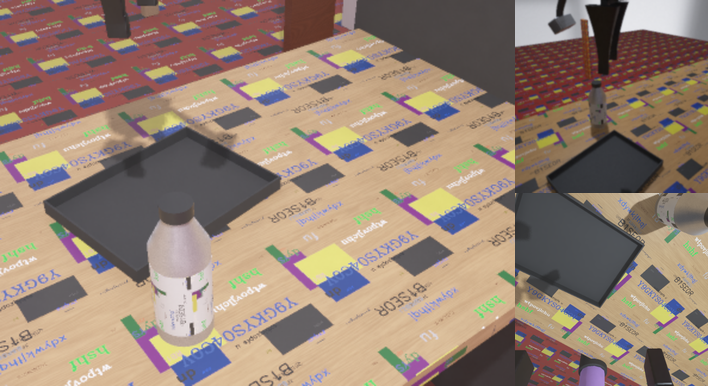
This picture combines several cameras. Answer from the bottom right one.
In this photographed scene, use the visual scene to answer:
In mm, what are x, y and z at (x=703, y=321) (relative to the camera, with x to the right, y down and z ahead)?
(249, 87, 430)

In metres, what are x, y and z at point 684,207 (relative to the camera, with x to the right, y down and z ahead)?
(0.086, -0.096, 0.186)

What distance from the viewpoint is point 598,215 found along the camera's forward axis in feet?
0.894

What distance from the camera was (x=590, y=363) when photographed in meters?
0.473

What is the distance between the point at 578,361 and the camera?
154.9cm

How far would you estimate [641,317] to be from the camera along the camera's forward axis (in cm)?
41.4

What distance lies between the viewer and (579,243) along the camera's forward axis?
31.0 centimetres

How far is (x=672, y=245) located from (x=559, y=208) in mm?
225

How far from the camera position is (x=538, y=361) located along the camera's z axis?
5.016 ft

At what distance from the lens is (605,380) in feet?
5.668

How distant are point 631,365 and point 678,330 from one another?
0.189m

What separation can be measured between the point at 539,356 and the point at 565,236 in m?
1.514

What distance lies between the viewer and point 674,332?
446 mm

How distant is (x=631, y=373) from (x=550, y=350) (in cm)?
115.1

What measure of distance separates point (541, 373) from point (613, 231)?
5.850 feet

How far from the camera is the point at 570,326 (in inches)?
16.51

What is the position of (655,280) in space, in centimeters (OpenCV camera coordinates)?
(9.9, -2.0, 36.1)
